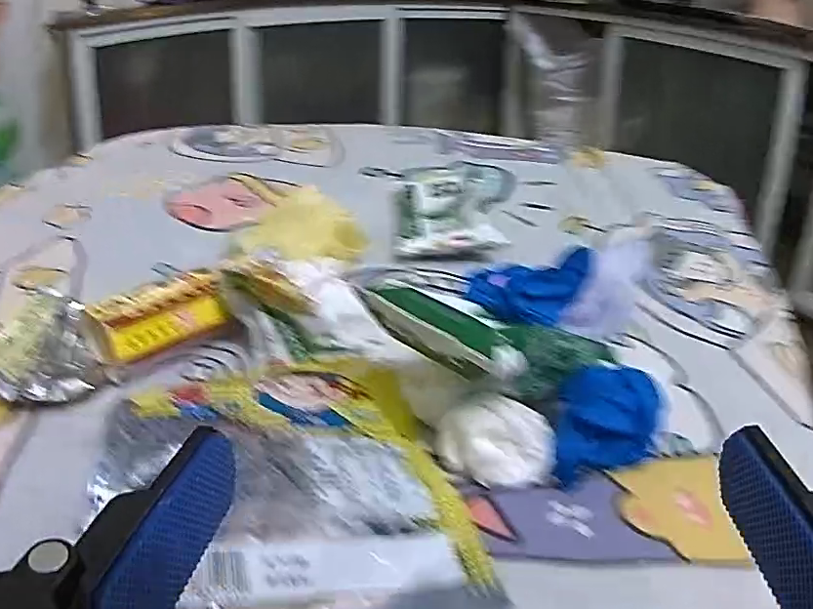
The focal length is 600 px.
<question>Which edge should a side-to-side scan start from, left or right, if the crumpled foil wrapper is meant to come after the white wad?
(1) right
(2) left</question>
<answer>1</answer>
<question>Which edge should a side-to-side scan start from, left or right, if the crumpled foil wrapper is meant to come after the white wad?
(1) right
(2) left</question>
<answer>1</answer>
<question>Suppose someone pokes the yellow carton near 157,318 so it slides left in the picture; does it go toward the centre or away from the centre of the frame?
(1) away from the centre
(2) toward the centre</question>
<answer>1</answer>
